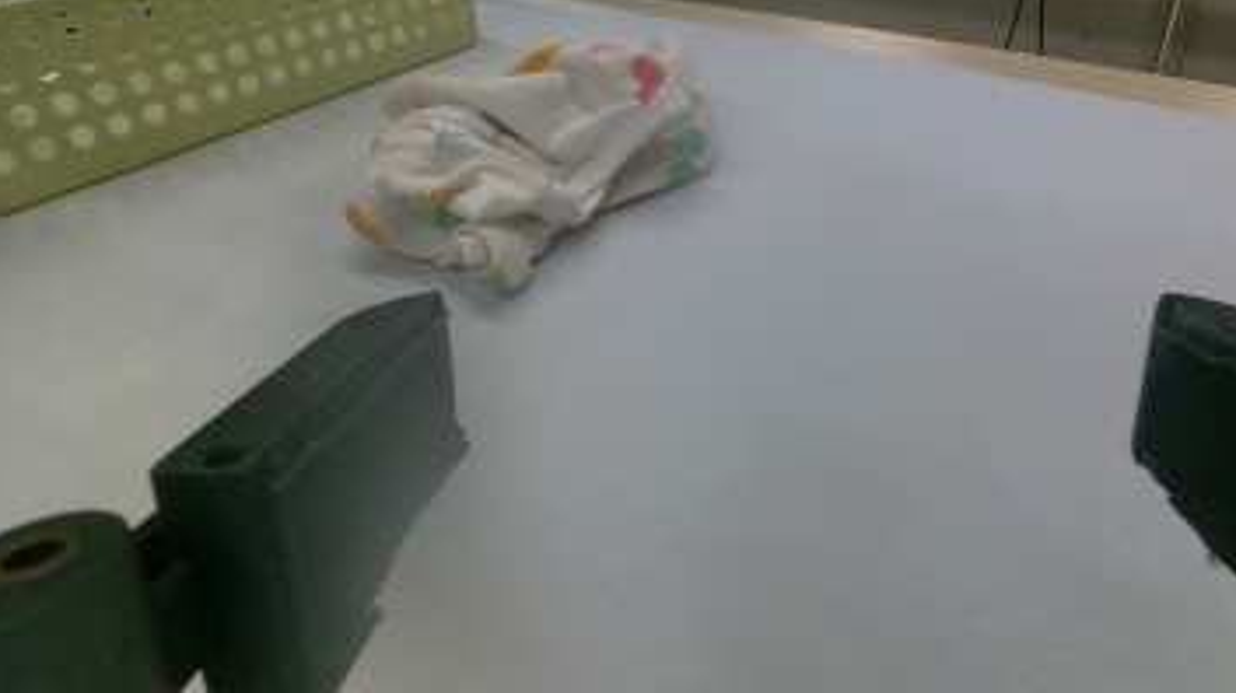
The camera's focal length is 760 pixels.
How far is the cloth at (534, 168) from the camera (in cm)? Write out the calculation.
True size ≈ 13.9 cm
Edges: (349, 211), (707, 128)
Size in pixels = sqrt((707 - 349)^2 + (211 - 128)^2) = 367 px
Depth = focal length * true size / size in pixels = 760 * 13.9 / 367 = 28.8 cm
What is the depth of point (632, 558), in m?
0.18
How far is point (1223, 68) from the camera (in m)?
1.29
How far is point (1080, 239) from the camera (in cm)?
27.9
